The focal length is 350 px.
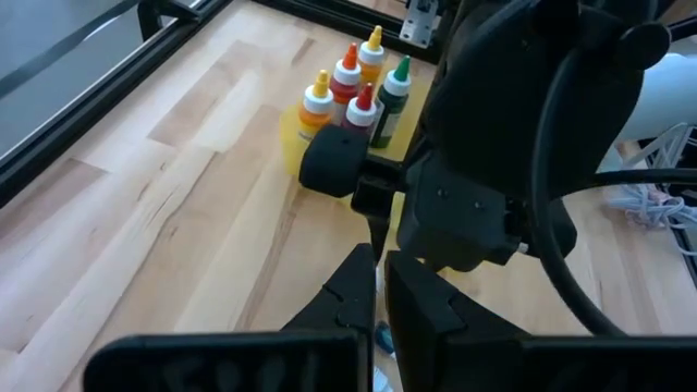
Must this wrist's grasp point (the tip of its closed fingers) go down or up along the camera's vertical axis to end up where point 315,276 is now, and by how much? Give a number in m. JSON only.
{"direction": "down", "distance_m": 0.053}

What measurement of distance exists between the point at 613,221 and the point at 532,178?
0.46m

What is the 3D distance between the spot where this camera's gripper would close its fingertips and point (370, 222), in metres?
0.16

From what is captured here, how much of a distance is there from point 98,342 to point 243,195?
6.74 inches

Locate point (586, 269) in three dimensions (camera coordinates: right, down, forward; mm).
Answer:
(274, 82, 408)

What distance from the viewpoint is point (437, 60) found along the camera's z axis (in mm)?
590

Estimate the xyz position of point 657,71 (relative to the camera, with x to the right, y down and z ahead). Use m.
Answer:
(0.355, -0.149, 0.406)

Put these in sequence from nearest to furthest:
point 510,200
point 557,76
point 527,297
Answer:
1. point 557,76
2. point 510,200
3. point 527,297

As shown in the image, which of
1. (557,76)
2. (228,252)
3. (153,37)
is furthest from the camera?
(153,37)

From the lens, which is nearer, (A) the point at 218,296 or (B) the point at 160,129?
(A) the point at 218,296

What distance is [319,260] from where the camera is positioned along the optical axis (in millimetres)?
342

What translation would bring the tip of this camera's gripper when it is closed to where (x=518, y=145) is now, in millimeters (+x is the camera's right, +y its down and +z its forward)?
(47, -38, 11)

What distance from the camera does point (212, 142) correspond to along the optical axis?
0.40 meters

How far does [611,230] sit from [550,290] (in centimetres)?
15.5

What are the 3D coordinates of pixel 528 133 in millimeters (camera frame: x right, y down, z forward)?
(60, -22, 118)

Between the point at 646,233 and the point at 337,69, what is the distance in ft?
1.50

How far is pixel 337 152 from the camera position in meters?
0.23

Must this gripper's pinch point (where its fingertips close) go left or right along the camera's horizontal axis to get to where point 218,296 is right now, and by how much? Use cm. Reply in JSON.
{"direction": "left", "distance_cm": 12.5}

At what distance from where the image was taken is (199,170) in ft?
1.22

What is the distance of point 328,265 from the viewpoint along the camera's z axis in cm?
34.2

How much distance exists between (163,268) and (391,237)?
0.721 feet

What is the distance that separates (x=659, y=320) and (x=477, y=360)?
48.3cm

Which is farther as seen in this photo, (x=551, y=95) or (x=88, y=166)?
(x=88, y=166)

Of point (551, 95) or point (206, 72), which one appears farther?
point (206, 72)

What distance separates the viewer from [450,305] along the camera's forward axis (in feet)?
0.23

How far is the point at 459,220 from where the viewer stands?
176mm

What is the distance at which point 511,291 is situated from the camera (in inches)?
14.55
